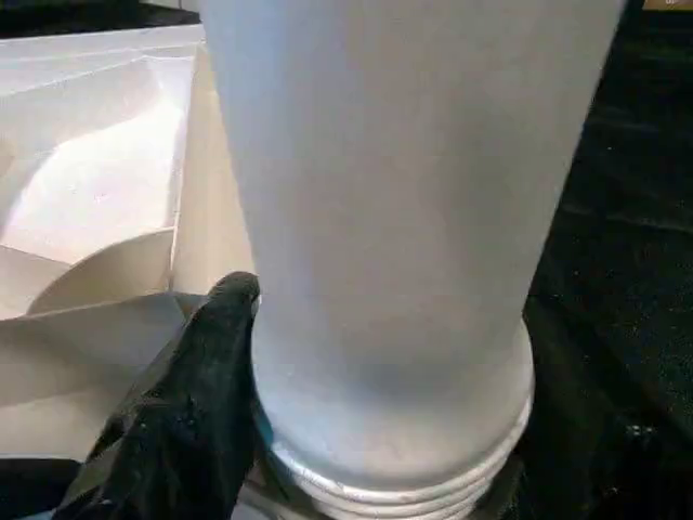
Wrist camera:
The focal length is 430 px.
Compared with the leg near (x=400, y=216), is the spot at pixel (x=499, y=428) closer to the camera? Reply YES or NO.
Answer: NO
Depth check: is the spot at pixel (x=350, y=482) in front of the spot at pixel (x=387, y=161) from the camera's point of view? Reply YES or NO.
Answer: NO
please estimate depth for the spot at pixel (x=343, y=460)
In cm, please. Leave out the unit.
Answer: 7.3
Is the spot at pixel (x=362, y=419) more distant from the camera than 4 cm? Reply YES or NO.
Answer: YES
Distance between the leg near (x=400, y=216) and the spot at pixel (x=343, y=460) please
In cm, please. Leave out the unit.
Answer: 4.5
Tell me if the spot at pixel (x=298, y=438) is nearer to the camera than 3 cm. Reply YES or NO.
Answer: NO
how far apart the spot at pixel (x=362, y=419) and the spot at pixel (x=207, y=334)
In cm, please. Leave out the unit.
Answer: 3.1
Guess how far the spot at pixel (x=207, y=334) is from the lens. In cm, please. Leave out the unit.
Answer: 7.7
